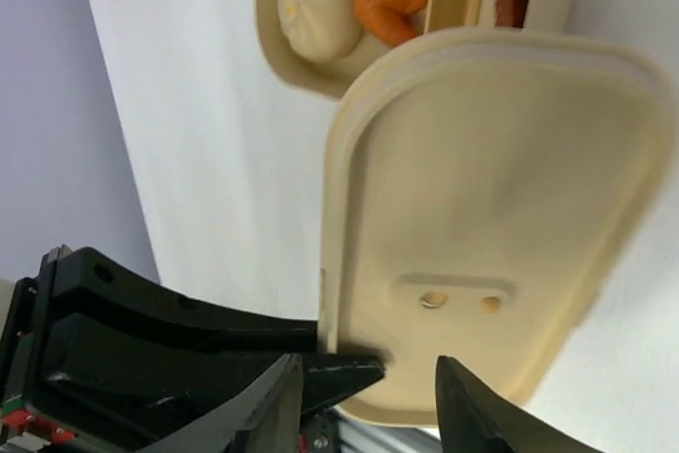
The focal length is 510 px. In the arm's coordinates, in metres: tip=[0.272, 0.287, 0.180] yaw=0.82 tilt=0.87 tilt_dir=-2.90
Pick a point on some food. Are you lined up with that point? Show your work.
Food: pixel (319, 25)
Going straight down, the gripper lands at: (472, 310)
Gap right in the image ≈ -0.159 m
Gap up in the image ≈ 0.103 m
Image right, in the arm's axes = (cos(yaw), sin(yaw)) = (cos(0.82), sin(0.82)) = (0.682, 0.731)
Image up, in the arm's axes = (-sin(yaw), cos(yaw)) = (-0.731, 0.682)
Move = gap right × image right + gap up × image up = -0.159 × (0.682, 0.731) + 0.103 × (-0.731, 0.682) = (-0.184, -0.046) m
Target = tip + move = (0.272, 0.287) + (-0.184, -0.046) = (0.088, 0.241) m
Distance to move = √((-0.184)² + (-0.046)²) = 0.190 m
Lined up (within 0.02 m)? 0.190 ≥ 0.02, so no
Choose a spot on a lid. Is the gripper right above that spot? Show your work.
Lid: pixel (499, 157)
Going straight down, the gripper lands at: (472, 310)
Gap right in the image ≈ 0.015 m
Gap up in the image ≈ 0.058 m
Image right, in the arm's axes = (cos(yaw), sin(yaw)) = (cos(0.82), sin(0.82)) = (0.682, 0.731)
Image up, in the arm's axes = (-sin(yaw), cos(yaw)) = (-0.731, 0.682)
Move = gap right × image right + gap up × image up = 0.015 × (0.682, 0.731) + 0.058 × (-0.731, 0.682) = (-0.032, 0.051) m
Target = tip + move = (0.272, 0.287) + (-0.032, 0.051) = (0.240, 0.338) m
Distance to move = √((-0.032)² + 0.051²) = 0.060 m
Lined up (within 0.02 m)? 0.060 ≥ 0.02, so no
